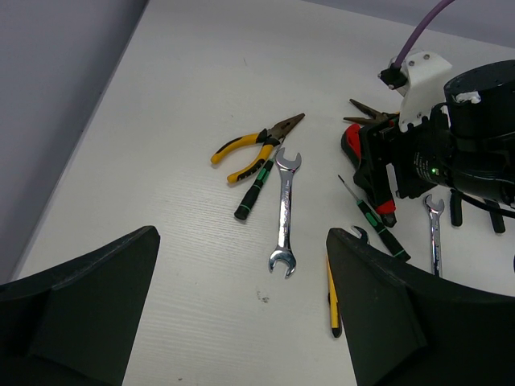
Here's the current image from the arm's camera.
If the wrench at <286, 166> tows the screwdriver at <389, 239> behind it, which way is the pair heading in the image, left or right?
left
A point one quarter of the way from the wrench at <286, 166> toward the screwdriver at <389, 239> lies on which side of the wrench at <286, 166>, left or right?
right
